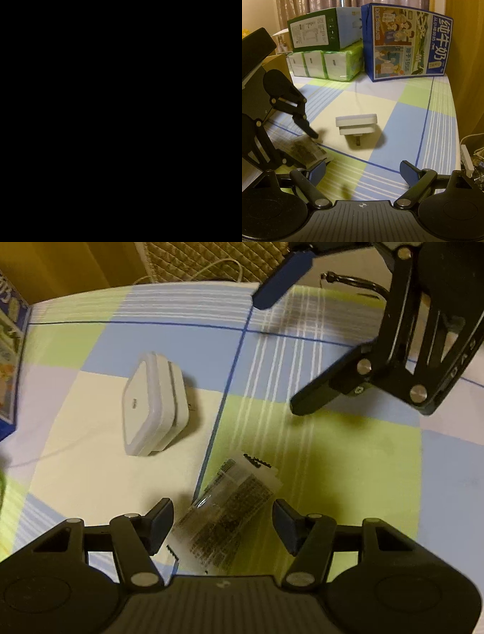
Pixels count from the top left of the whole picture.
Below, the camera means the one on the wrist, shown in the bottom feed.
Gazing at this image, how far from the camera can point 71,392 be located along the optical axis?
241mm

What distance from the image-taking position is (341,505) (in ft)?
0.58

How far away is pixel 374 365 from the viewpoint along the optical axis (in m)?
0.10

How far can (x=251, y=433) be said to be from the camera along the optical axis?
205 millimetres

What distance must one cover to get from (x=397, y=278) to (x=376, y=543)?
108 millimetres

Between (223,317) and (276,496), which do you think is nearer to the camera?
(276,496)

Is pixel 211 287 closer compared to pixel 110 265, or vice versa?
pixel 211 287

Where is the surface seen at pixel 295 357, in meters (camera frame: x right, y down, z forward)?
(0.049, -0.072, 0.229)

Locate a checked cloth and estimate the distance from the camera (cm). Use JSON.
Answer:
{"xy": [320, 441], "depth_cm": 19.8}

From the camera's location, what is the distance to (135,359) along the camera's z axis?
247 millimetres

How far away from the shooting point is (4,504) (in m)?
0.20

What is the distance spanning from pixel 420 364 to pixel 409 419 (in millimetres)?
137

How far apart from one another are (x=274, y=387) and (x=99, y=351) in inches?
7.83

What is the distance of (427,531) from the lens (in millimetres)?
159

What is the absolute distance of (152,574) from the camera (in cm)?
6.0

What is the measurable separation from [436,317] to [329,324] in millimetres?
184

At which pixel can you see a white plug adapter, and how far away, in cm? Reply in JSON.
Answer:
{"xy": [154, 406], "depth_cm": 15.7}

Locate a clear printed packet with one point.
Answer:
[230,512]

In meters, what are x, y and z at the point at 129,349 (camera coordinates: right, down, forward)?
(-0.118, -0.095, 0.253)

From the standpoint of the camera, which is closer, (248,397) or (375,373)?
(375,373)
